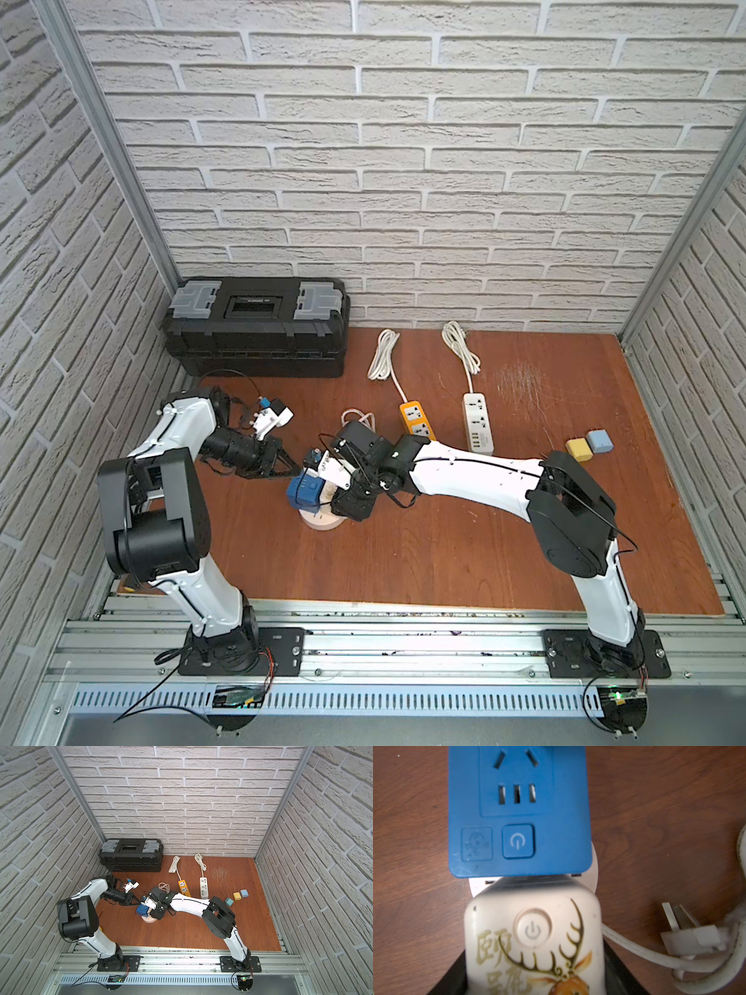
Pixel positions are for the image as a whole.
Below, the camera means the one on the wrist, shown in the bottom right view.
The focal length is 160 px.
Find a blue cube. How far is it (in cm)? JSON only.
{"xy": [518, 801], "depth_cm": 7.2}
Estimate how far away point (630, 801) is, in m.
0.148
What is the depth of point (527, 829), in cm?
6.8
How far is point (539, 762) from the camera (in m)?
0.072
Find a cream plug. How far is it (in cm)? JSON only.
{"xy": [533, 932], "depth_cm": 5.9}
